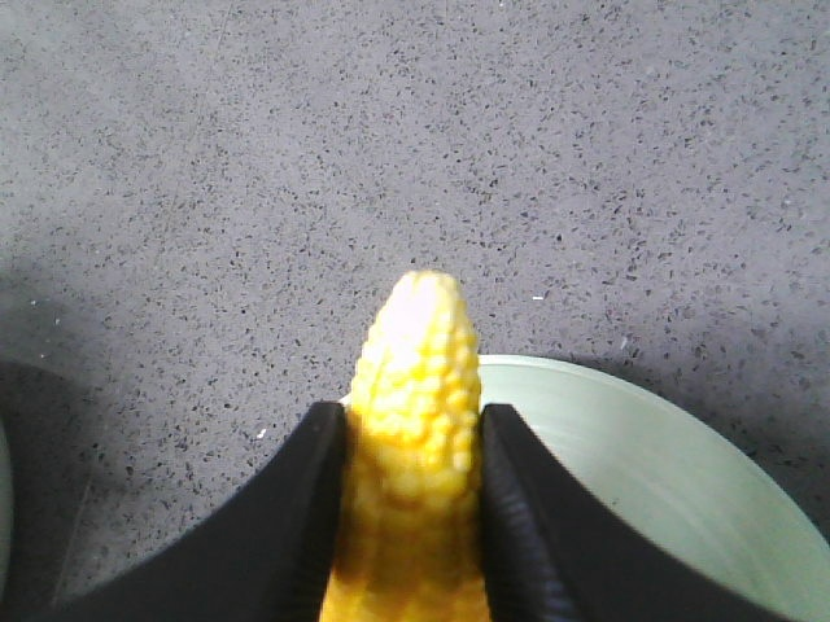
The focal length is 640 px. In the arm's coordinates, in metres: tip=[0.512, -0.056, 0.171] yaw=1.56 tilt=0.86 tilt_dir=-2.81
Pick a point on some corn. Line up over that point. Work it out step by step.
Corn: at (407, 556)
Where the gripper would land: (415, 453)
Offset right in the picture ≈ 0.001 m
Offset up in the picture ≈ -0.017 m
Picture right, in the arm's axes = (cos(yaw), sin(yaw)) = (cos(1.56), sin(1.56)) = (0.011, 1.000)
Picture up, in the arm's axes = (-sin(yaw), cos(yaw)) = (-1.000, 0.011)
Move = offset right × picture right + offset up × picture up = 0.001 × (0.011, 1.000) + (-0.017) × (-1.000, 0.011) = (0.017, 0.001) m
Goal = tip + move = (0.512, -0.056) + (0.017, 0.001) = (0.529, -0.055) m
Length of the move = √(0.017² + 0.001²) = 0.017 m
Already lined up (within 0.02 m)? 0.017 < 0.02, so yes
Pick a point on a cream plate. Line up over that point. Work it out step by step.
Cream plate: at (681, 485)
Where the gripper would land: (415, 453)
Offset right in the picture ≈ 0.048 m
Offset up in the picture ≈ 0.005 m, ignoring height (the point only appears below the landing spot because of the viewpoint)
Picture right, in the arm's axes = (cos(yaw), sin(yaw)) = (cos(1.56), sin(1.56)) = (0.011, 1.000)
Picture up, in the arm's axes = (-sin(yaw), cos(yaw)) = (-1.000, 0.011)
Move = offset right × picture right + offset up × picture up = 0.048 × (0.011, 1.000) + 0.005 × (-1.000, 0.011) = (-0.004, 0.048) m
Goal = tip + move = (0.512, -0.056) + (-0.004, 0.048) = (0.508, -0.008) m
Length of the move = √((-0.004)² + 0.048²) = 0.048 m
Already lined up (within 0.02 m)? 0.048 ≥ 0.02, so no
